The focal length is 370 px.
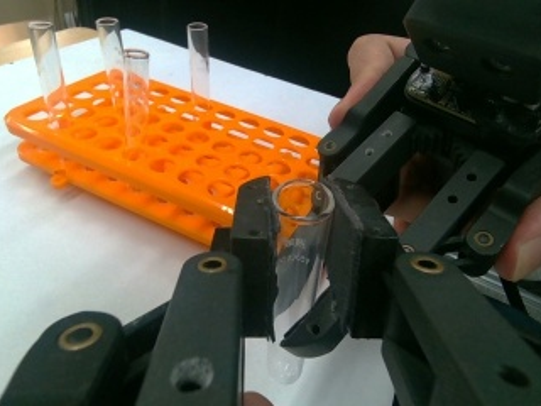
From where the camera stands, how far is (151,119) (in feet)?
0.963

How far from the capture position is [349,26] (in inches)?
38.16

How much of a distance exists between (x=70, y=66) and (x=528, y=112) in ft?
1.572

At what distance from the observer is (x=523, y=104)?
0.396 ft

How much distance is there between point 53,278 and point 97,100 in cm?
15.2

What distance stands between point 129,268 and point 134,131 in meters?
0.091

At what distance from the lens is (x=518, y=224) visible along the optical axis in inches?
4.65

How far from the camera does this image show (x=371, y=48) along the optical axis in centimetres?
16.9

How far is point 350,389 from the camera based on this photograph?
203 millimetres

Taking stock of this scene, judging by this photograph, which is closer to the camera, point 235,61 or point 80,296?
point 80,296

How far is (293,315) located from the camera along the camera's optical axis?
3.97 inches

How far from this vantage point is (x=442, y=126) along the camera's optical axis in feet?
0.448

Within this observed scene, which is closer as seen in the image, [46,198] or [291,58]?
[46,198]

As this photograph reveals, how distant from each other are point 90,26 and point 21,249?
1.376 metres

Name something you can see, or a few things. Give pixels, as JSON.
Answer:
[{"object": "clear glass test tube", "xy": [296, 254]}]

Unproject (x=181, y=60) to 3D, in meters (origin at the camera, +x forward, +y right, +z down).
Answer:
(0.501, -0.123, -0.197)

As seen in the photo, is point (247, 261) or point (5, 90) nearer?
point (247, 261)

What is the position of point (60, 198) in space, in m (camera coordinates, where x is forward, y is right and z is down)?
(0.275, -0.161, -0.003)
